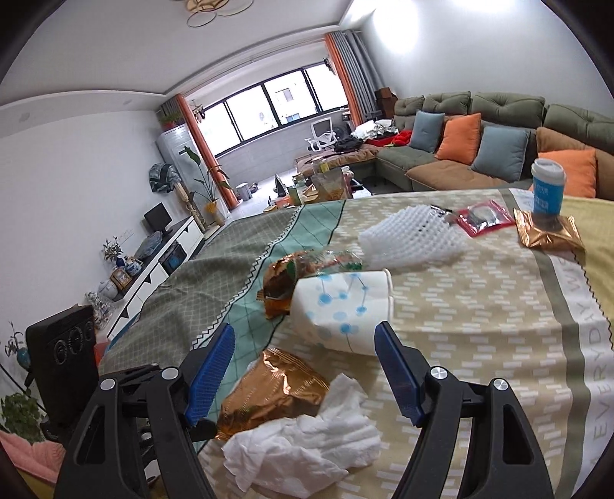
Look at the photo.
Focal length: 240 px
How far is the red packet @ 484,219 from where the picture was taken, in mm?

roughly 228 millimeters

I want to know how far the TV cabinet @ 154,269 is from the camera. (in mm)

roughly 1817 millimeters

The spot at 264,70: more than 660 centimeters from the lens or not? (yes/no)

no

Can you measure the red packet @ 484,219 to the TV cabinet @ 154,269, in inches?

roughly 87.9 inches

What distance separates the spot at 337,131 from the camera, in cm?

roughly 368.8 centimeters

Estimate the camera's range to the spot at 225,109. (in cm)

roughly 384.6 centimeters

